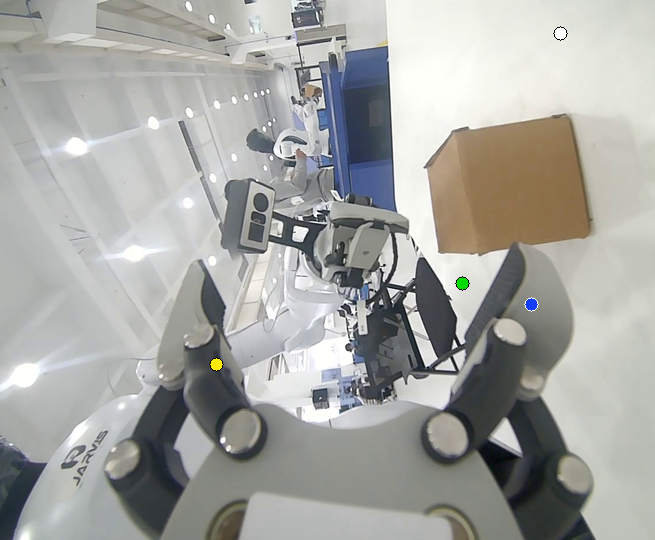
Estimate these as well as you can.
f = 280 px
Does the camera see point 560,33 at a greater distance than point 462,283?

no

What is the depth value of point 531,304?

roughly 3.0 inches

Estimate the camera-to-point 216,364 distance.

roughly 3.0 inches

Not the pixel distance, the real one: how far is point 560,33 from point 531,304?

roughly 8.3 inches

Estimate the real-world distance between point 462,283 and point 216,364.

roughly 15.1 inches

